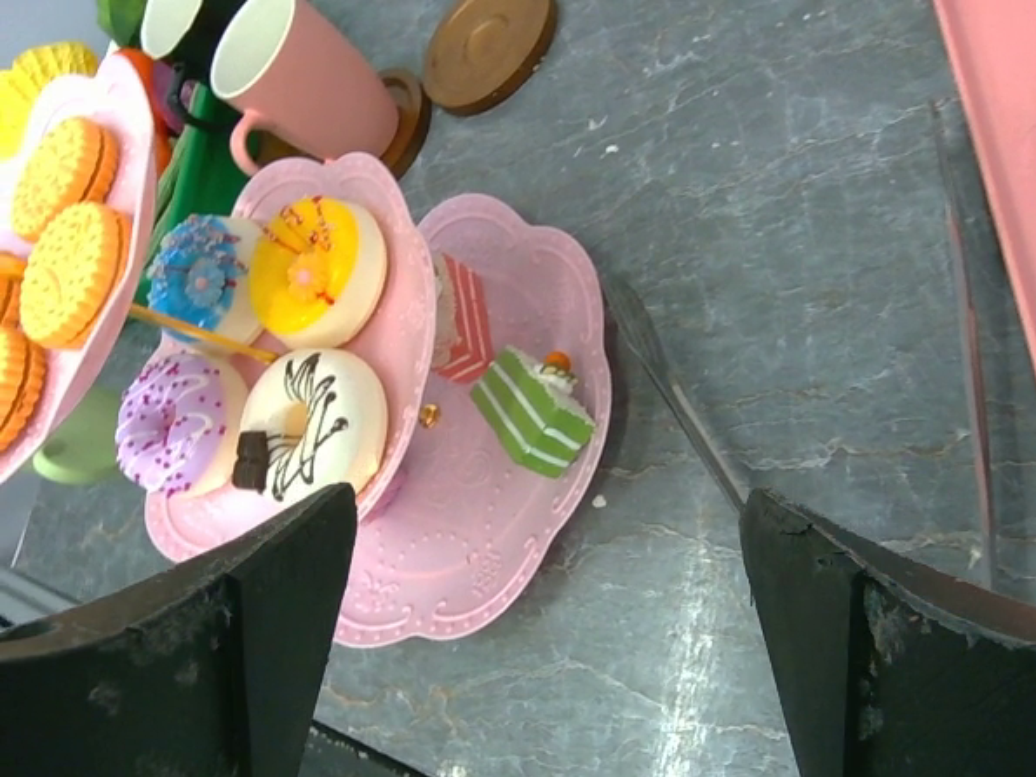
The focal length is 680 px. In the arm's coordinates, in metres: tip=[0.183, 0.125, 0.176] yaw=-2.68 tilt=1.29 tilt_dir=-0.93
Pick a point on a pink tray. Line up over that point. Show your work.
Pink tray: at (1031, 60)
Spot straight below the gripper: (762, 578)
Offset right in the picture ≈ 0.136 m
Offset up in the picture ≈ 0.197 m
Picture right, in the arm's axes = (cos(yaw), sin(yaw)) = (cos(-2.68), sin(-2.68)) = (-0.895, -0.445)
Picture up, in the arm's axes = (-sin(yaw), cos(yaw)) = (0.445, -0.895)
Move = offset right × picture right + offset up × picture up = 0.136 × (-0.895, -0.445) + 0.197 × (0.445, -0.895) = (-0.034, -0.237) m
Target = tip + move = (0.183, 0.125) + (-0.034, -0.237) = (0.149, -0.112) m
Distance to move = √((-0.034)² + (-0.237)²) = 0.239 m
Lined up already (within 0.02 m)? 0.239 ≥ 0.02, so no
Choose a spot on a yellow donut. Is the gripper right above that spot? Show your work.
Yellow donut: at (319, 265)
Spot straight below the gripper: (762, 578)
Offset right in the picture ≈ -0.126 m
Offset up in the picture ≈ 0.120 m
Picture right, in the arm's axes = (cos(yaw), sin(yaw)) = (cos(-2.68), sin(-2.68)) = (-0.895, -0.445)
Picture up, in the arm's axes = (-sin(yaw), cos(yaw)) = (0.445, -0.895)
Move = offset right × picture right + offset up × picture up = -0.126 × (-0.895, -0.445) + 0.120 × (0.445, -0.895) = (0.166, -0.051) m
Target = tip + move = (0.183, 0.125) + (0.166, -0.051) = (0.349, 0.074) m
Distance to move = √(0.166² + (-0.051)²) = 0.174 m
Lined up (within 0.02 m)? 0.174 ≥ 0.02, so no
